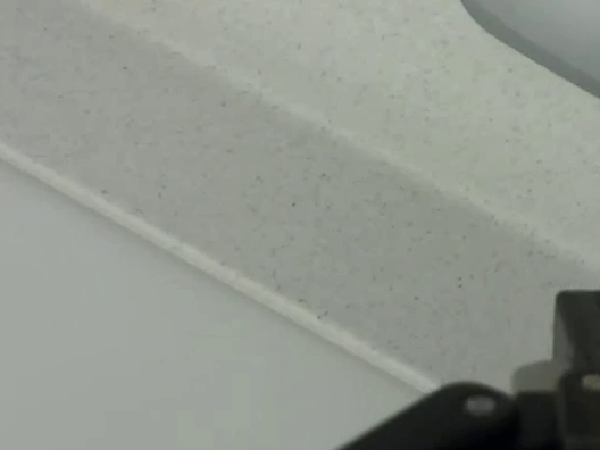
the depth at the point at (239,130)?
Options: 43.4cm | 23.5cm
43.4cm
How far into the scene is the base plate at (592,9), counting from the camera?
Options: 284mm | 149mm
284mm
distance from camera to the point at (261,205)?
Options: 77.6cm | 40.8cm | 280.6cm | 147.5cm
40.8cm
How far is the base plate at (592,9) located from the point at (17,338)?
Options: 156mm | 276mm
276mm
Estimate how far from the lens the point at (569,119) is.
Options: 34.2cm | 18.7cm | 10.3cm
34.2cm
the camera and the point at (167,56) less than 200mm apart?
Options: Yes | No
No
